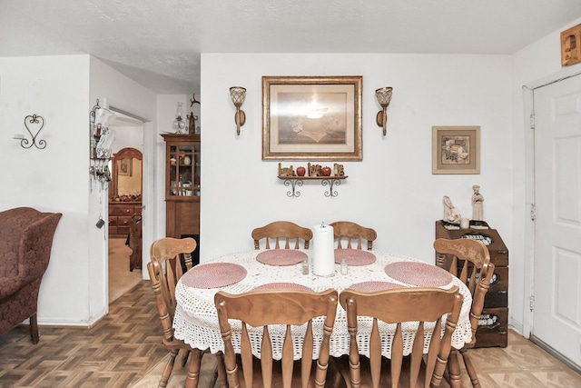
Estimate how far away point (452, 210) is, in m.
2.660
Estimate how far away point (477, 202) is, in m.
2.693
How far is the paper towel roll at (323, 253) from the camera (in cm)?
173.3
